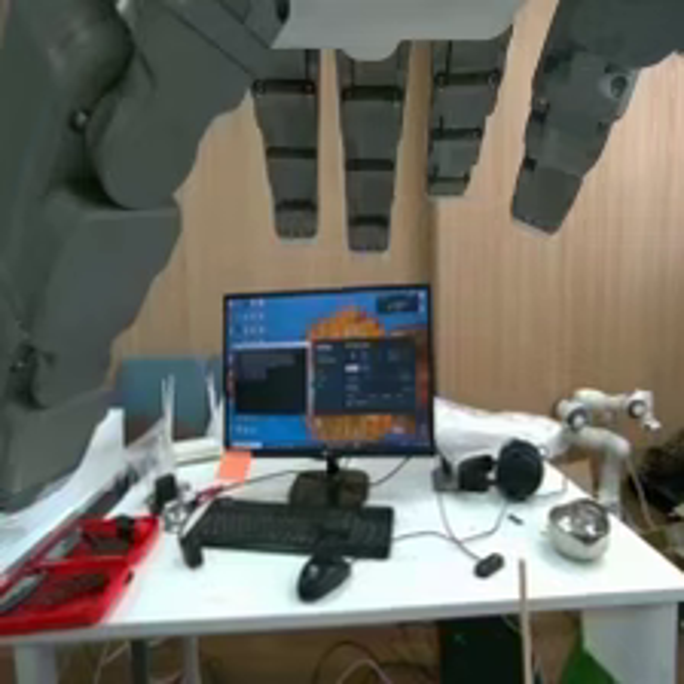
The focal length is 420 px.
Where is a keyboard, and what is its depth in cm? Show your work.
Location: (227, 523)
Opposite edges: (197, 522), (392, 534)
Apparent size = √((392 - 197)² + (534 - 522)²) = 195 px
True size ≈ 44.0 cm
Depth = focal length · true size / apparent size = 420 · 44.0 / 195 = 94.8 cm
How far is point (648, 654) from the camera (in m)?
0.734
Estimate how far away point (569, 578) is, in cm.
74.9
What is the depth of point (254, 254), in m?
2.774
